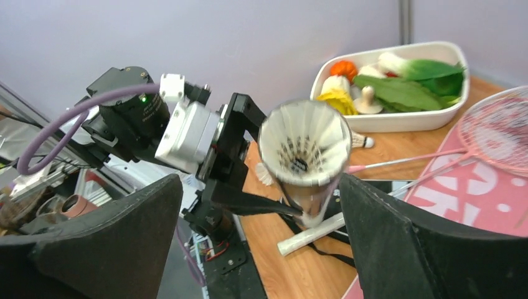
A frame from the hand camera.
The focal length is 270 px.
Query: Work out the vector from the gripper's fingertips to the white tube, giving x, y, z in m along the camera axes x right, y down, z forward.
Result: (0.062, 0.182, 0.398)
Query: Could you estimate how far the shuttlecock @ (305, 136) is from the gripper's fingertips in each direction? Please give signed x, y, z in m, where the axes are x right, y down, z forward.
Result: (0.039, -0.027, 0.053)
